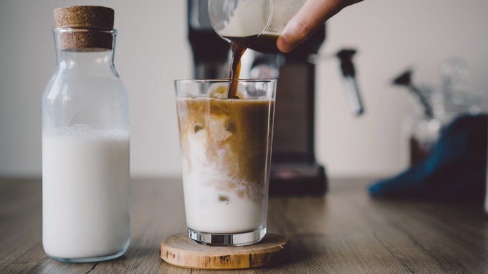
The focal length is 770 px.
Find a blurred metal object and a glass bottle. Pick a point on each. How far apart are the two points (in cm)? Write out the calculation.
Blurred metal object: at (350, 81), depth ≈ 106.0 cm
Glass bottle: at (85, 142), depth ≈ 66.1 cm
Offset across the image ≈ 29.3 cm
Depth offset = 106.0 - 66.1 = 39.9 cm
Straight-line distance = √(offset across the image² + depth offset²) = √(29.3² + 39.9²) = 49.5 cm
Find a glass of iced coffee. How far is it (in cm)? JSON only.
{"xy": [225, 157], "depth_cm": 66.5}
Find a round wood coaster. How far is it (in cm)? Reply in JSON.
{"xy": [223, 254], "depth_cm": 64.5}
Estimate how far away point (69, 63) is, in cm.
67.3
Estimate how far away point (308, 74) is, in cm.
119.0
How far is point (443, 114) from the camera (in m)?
1.297
